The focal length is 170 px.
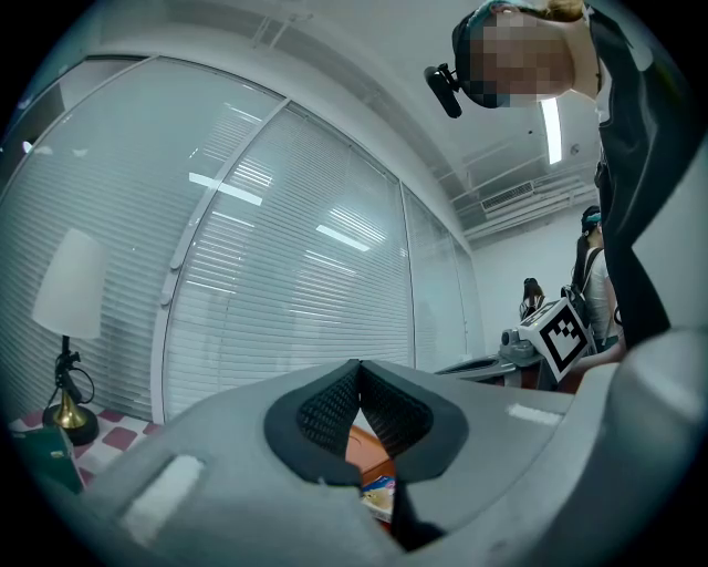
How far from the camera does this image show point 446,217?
2.14m

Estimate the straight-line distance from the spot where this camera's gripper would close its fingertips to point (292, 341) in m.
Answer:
0.49

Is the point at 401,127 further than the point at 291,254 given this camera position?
Yes

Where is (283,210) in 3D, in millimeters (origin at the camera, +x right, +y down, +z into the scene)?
(-282, -273, 602)

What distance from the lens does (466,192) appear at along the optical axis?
247.3 centimetres

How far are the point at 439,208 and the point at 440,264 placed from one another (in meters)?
1.00

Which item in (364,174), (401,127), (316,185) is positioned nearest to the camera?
(316,185)

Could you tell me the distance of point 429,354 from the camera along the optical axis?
1.03 metres

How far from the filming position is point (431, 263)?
1.38m

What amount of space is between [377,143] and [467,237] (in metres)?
2.50

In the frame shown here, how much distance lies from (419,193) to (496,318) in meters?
2.41

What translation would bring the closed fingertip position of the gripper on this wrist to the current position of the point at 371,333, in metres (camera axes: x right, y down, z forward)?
(0.066, 0.197, 0.639)

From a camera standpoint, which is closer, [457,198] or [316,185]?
[316,185]

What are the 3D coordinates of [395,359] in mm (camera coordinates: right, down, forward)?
(212, 418, 815)

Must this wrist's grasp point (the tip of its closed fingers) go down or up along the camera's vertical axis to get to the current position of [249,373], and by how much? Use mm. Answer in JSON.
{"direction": "down", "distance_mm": 224}

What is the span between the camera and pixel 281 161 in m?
0.63

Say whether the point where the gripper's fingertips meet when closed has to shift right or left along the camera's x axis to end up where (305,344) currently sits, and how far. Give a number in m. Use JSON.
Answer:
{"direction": "left", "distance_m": 0.179}

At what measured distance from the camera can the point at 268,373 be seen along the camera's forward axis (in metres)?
0.44

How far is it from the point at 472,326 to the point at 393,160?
2213 millimetres

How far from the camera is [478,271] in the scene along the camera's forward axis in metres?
2.75

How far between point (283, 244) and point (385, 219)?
71.9 cm

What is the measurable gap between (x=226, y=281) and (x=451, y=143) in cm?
296.0

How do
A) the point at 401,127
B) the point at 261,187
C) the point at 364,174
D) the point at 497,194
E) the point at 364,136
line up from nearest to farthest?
the point at 261,187 < the point at 364,174 < the point at 364,136 < the point at 401,127 < the point at 497,194

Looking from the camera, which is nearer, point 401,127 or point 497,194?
point 401,127

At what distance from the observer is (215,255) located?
0.41 meters

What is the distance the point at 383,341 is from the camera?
0.79m

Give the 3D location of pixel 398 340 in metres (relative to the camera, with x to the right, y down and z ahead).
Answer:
(0.238, 0.331, 0.863)
